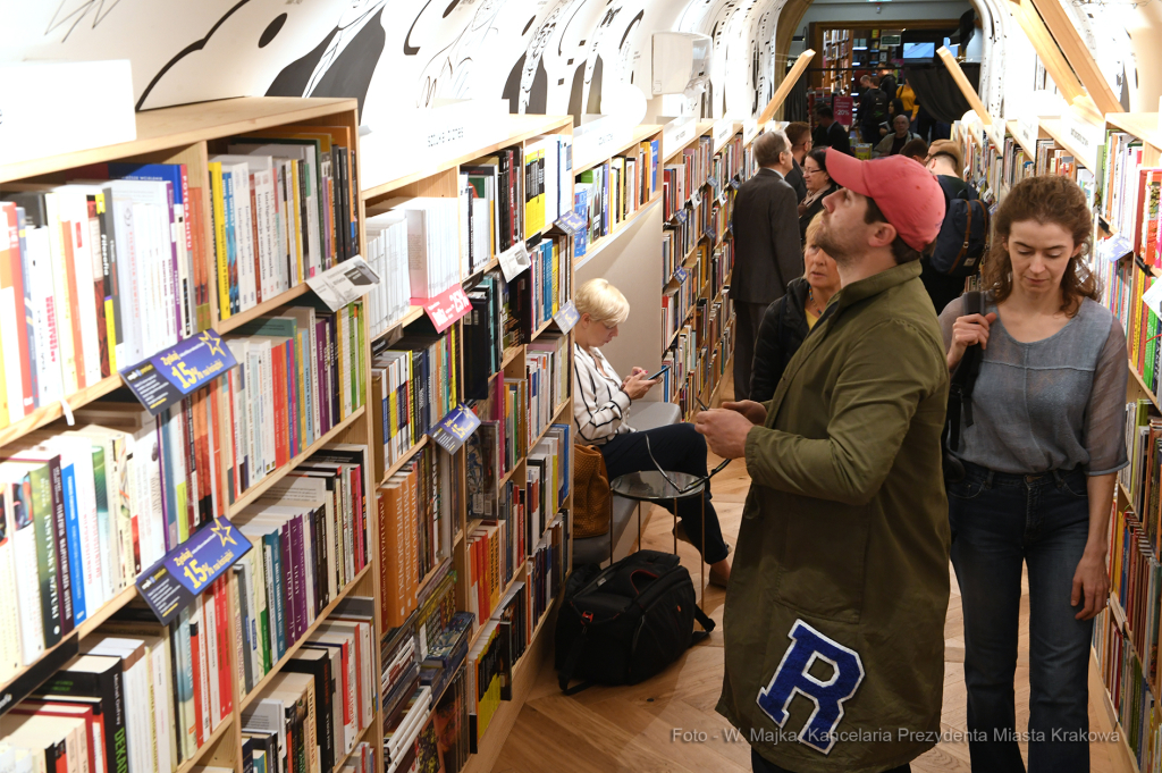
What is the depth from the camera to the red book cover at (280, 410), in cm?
210.5
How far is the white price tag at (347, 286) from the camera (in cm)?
224.2
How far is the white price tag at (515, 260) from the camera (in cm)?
341.8
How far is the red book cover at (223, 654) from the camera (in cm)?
194.6
